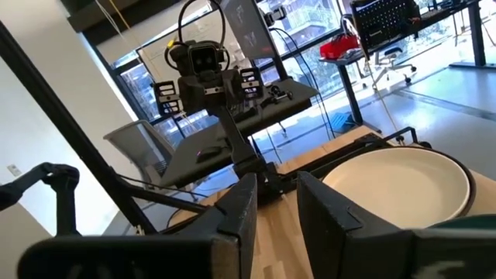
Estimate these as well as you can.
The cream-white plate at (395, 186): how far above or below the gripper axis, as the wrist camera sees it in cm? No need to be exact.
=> It's 14 cm down.
